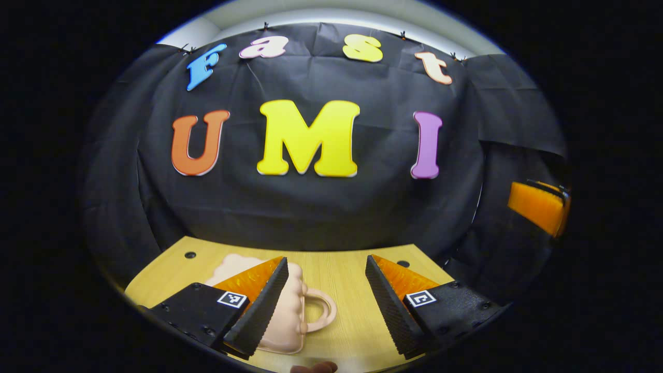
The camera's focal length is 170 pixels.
Of the wooden table at (x=347, y=289) and the point at (x=276, y=156), which lies nearer to the camera?
the wooden table at (x=347, y=289)

Which is nearer in depth, the point at (x=409, y=291) or the point at (x=259, y=230)?
the point at (x=409, y=291)

Is the camera closer to the point at (x=376, y=278) than to the point at (x=208, y=94)? Write 1 for yes and 0 for no.
1

If I'm looking through this camera, how far away is the point at (x=360, y=193)?
0.552 m

